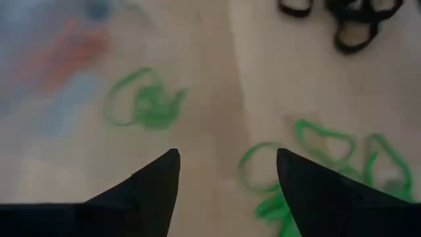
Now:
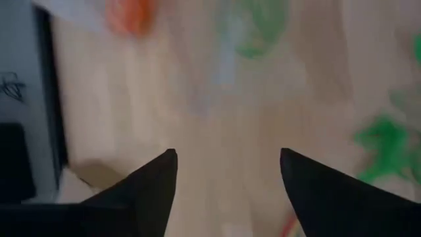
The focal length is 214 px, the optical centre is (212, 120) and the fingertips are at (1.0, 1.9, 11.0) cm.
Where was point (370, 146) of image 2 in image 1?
[271, 223]
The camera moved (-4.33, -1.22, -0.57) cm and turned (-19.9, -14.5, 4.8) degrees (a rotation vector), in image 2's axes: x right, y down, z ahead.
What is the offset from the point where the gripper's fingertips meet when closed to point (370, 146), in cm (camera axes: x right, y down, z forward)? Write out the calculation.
Match in image 1: (271, 223)
Lens distortion: small
Without the rotation = (271, 223) rotated by (19.9, 14.5, -4.8) degrees = (332, 140)
Disparity in x = 332 - 370 = -38 px
Pixels from centre = 332 - 212 = 120 px
Depth = (focal length × move right - pixels from centre × move ahead) / disparity = (214 × (-4.33) - 120 × (-0.57)) / (-38) = (-926.62 - (-68.4)) / (-38) = -858.22 / (-38) = 22.6 cm
Right of the camera ≈ 17.0 cm
Down from the camera ≈ 2.8 cm
From the fingertips = (right, down, depth) - fingertips = (17.0, 2.8, 22.6) - (1.0, 1.9, 11.0) = (16.0, 0.9, 11.6) cm
Would the fingertips close on that exact spot? no
